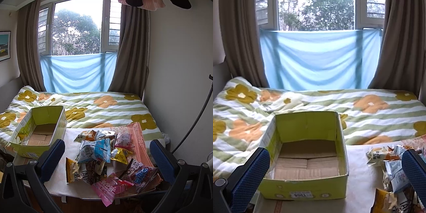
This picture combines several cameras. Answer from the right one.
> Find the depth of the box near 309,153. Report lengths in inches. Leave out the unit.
22.3
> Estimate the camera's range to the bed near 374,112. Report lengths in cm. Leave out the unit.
113.2
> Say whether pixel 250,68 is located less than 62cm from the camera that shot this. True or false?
false
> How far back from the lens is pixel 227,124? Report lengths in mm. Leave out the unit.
950
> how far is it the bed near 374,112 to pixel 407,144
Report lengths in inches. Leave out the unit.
23.1
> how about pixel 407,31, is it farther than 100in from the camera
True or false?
false
